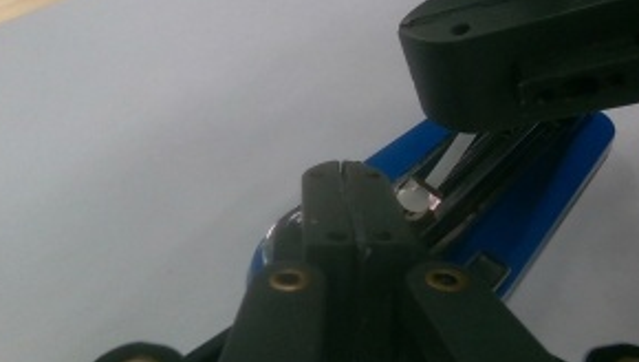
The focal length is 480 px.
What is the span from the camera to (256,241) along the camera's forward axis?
145 mm

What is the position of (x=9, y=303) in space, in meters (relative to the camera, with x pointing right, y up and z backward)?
(-0.085, -0.034, -0.127)

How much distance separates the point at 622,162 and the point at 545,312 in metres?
0.073

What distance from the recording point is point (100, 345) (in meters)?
0.122

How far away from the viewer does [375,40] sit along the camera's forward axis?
0.213m

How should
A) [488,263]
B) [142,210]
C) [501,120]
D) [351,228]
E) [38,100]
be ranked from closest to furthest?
[351,228], [501,120], [488,263], [142,210], [38,100]

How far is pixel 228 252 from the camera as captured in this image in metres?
0.142

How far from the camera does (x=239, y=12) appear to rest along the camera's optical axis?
223 mm

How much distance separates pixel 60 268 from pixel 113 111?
6.6 cm

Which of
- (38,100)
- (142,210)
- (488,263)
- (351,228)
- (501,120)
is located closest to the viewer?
(351,228)

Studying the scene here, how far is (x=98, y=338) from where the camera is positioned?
12.3 cm

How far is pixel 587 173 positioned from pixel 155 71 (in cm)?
16.3

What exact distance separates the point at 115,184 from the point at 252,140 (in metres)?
0.049

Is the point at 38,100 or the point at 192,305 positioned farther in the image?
the point at 38,100

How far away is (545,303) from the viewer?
13.8 centimetres

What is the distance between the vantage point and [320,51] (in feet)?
0.677

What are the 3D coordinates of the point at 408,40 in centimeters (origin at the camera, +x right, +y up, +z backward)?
(1.6, 2.5, -8.7)

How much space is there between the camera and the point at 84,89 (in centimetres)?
18.3

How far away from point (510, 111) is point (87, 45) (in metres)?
0.182

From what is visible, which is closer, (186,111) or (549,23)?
(549,23)

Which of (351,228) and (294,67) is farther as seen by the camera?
(294,67)

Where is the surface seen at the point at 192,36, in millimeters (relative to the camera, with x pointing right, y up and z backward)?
(-56, 64, -208)

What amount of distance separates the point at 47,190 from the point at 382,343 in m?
0.131
